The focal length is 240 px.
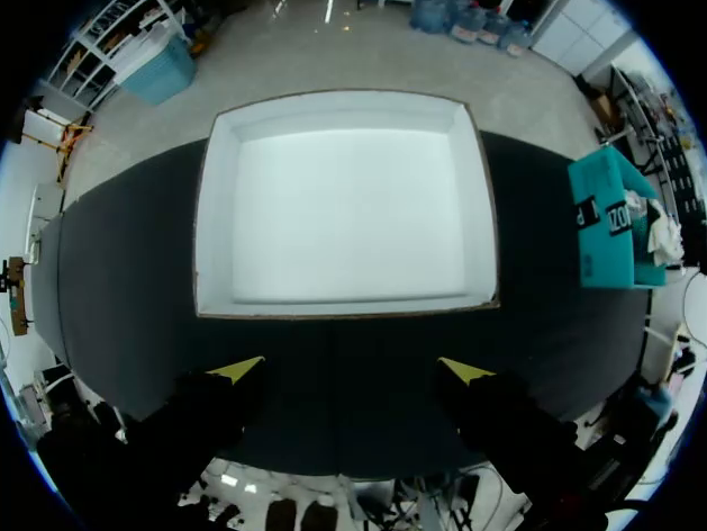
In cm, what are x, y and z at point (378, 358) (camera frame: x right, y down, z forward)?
(3.8, 14.3, 34.5)

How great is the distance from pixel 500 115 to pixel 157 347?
2.868ft

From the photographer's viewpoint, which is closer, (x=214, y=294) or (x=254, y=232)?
(x=214, y=294)

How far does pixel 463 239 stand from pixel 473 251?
0.04 metres

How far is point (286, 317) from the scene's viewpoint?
0.819ft

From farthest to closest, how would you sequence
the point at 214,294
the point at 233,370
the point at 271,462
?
the point at 271,462 → the point at 214,294 → the point at 233,370

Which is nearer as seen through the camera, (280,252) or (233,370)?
(233,370)

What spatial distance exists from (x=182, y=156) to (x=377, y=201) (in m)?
0.41

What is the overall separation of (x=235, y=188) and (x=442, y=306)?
0.36 m

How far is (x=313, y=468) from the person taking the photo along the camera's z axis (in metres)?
0.34

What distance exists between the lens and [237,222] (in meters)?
0.35

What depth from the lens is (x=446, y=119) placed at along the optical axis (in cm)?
31.3

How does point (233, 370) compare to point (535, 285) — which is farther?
point (535, 285)

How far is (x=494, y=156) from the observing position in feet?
1.17

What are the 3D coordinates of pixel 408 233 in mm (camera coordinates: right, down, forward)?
(83, -48, 349)

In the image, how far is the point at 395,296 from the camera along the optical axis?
1.135ft

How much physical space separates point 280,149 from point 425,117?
245 mm

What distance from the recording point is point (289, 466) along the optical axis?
339mm

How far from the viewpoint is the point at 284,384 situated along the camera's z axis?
34.5cm

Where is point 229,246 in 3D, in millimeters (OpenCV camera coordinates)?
(-197, -31, 342)

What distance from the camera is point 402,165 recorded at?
35.3 centimetres

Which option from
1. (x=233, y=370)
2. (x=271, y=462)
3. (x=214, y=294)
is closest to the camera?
(x=233, y=370)

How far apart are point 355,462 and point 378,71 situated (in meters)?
0.78
